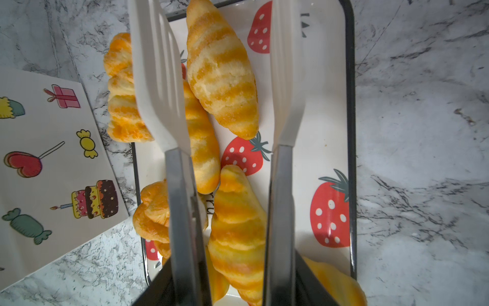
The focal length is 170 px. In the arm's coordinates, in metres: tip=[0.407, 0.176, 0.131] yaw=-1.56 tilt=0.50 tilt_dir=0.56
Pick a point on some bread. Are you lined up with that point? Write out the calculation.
Bread: at (219, 72)
Spot straight below the gripper: (261, 187)
Offset right in the image ~ -0.032 m
Offset up in the image ~ 0.111 m
Image right, in the arm's axes = (cos(yaw), sin(yaw)) = (cos(-1.56), sin(-1.56)) = (0.011, -1.000)
Image up, in the arm's axes = (-sin(yaw), cos(yaw)) = (1.000, 0.011)
Move = offset right * image right + offset up * image up = -0.032 * (0.011, -1.000) + 0.111 * (1.000, 0.011) = (0.111, 0.033) m
New position = tip + move = (0.407, 0.176) + (0.111, 0.033) = (0.518, 0.209) m
Distance to move = sqrt(0.111**2 + 0.033**2) = 0.116 m
Lined up (within 0.02 m)? 0.116 >= 0.02, so no
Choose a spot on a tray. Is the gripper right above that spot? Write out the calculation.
Tray: at (325, 144)
Spot straight below the gripper: (261, 187)
Offset right in the image ~ 0.068 m
Offset up in the image ~ 0.048 m
Image right, in the arm's axes = (cos(yaw), sin(yaw)) = (cos(-1.56), sin(-1.56)) = (0.011, -1.000)
Image up, in the arm's axes = (-sin(yaw), cos(yaw)) = (1.000, 0.011)
Move = offset right * image right + offset up * image up = 0.068 * (0.011, -1.000) + 0.048 * (1.000, 0.011) = (0.049, -0.067) m
New position = tip + move = (0.407, 0.176) + (0.049, -0.067) = (0.456, 0.109) m
Distance to move = sqrt(0.049**2 + (-0.067)**2) = 0.083 m
Lined up (within 0.02 m)? 0.083 >= 0.02, so no
